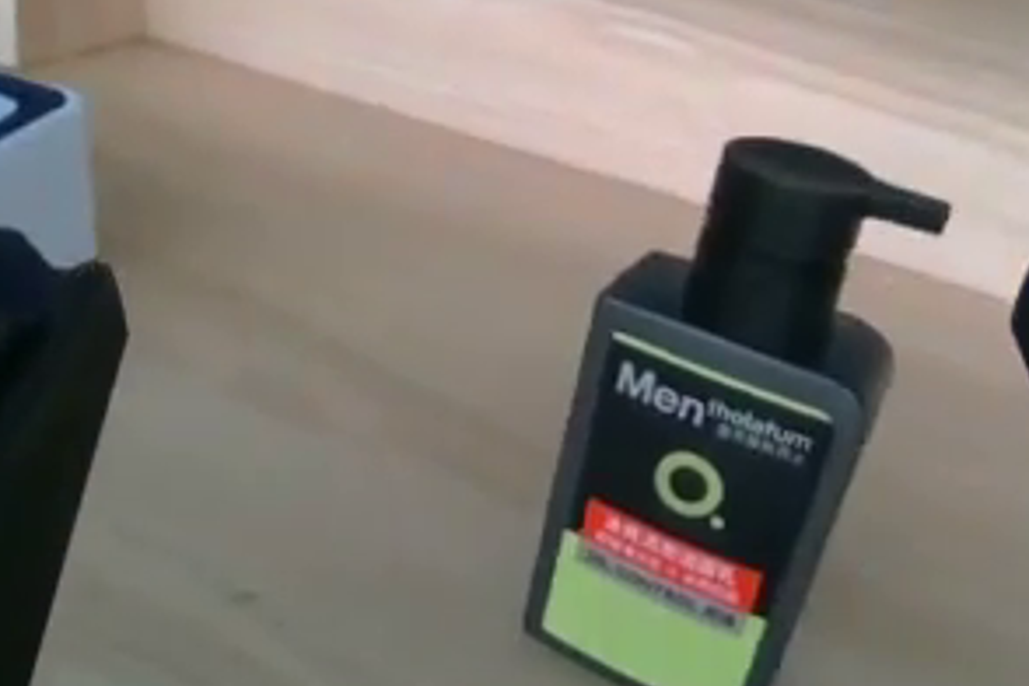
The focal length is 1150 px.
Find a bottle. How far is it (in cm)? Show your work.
Pixel: (729, 369)
Edges: (583, 367), (851, 470)
Apparent span = √((851 - 583)² + (470 - 367)²) = 287 px
Real span ≈ 6.3 cm
Depth = focal length × real span / apparent span = 1150 × 6.3 / 287 = 25.2 cm
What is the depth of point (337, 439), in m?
0.371
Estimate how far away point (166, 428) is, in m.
0.362
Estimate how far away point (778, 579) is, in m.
0.261
